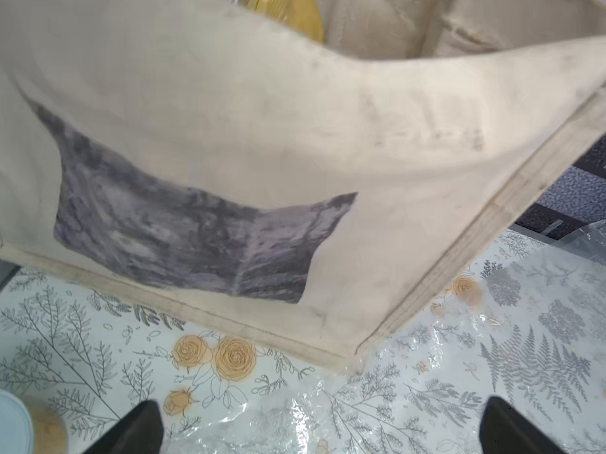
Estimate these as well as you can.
Is the robot's tool lined up with the tote bag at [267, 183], allowing 0.027m of error?
Answer:
No
How far should the end effector advance along its axis to be level with the tote bag (m)?
Answer:
0.035
